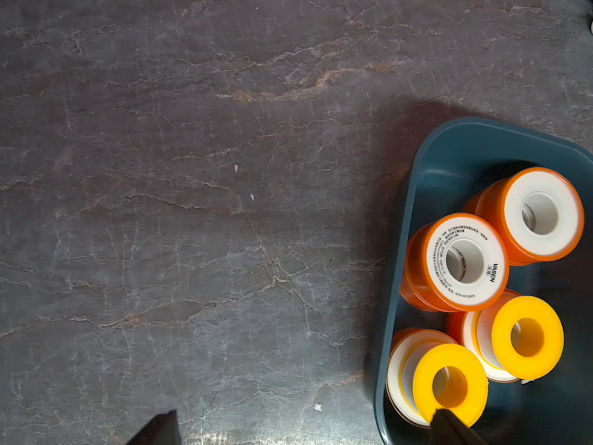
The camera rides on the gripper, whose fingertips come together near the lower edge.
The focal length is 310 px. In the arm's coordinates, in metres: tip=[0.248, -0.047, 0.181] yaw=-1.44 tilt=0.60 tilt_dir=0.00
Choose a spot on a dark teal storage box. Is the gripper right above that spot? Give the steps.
Dark teal storage box: pixel (539, 424)
Spot straight below the gripper: (286, 341)
Error right in the picture ≈ 0.206 m
Error up in the picture ≈ -0.062 m
Picture right, in the arm's axes = (cos(yaw), sin(yaw)) = (cos(-1.44), sin(-1.44)) = (0.130, -0.991)
Picture up, in the arm's axes = (-sin(yaw), cos(yaw)) = (0.991, 0.130)
Move = error right × picture right + error up × picture up = 0.206 × (0.130, -0.991) + (-0.062) × (0.991, 0.130) = (-0.035, -0.212) m
Target = tip + move = (0.248, -0.047) + (-0.035, -0.212) = (0.213, -0.259) m
Length of the move = √((-0.035)² + (-0.212)²) = 0.215 m
Lined up (within 0.02 m)? 0.215 ≥ 0.02, so no
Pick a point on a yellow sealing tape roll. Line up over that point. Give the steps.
Yellow sealing tape roll: pixel (455, 392)
Spot straight below the gripper: (286, 341)
Error right in the picture ≈ 0.125 m
Error up in the picture ≈ -0.032 m
Picture right, in the arm's axes = (cos(yaw), sin(yaw)) = (cos(-1.44), sin(-1.44)) = (0.130, -0.991)
Picture up, in the arm's axes = (-sin(yaw), cos(yaw)) = (0.991, 0.130)
Move = error right × picture right + error up × picture up = 0.125 × (0.130, -0.991) + (-0.032) × (0.991, 0.130) = (-0.015, -0.128) m
Target = tip + move = (0.248, -0.047) + (-0.015, -0.128) = (0.233, -0.175) m
Length of the move = √((-0.015)² + (-0.128)²) = 0.129 m
Already lined up (within 0.02 m)? 0.129 ≥ 0.02, so no
